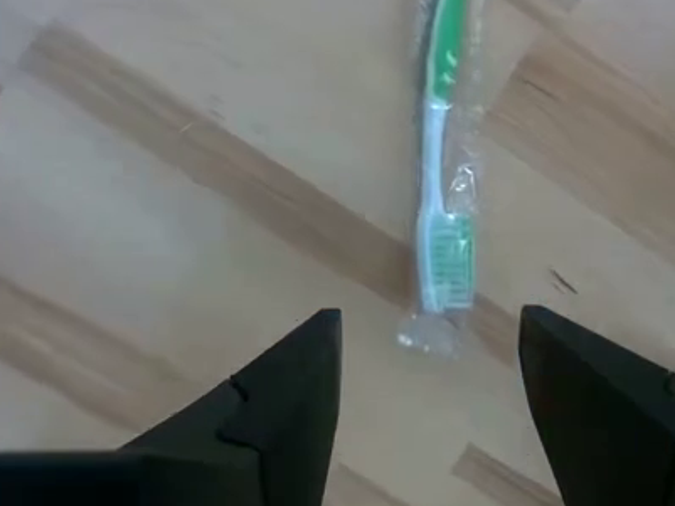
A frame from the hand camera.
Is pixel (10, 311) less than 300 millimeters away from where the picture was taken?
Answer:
yes
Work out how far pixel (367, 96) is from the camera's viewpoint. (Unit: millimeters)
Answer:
about 174 millimeters
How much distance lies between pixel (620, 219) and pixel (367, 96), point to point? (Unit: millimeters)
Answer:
about 93 millimeters
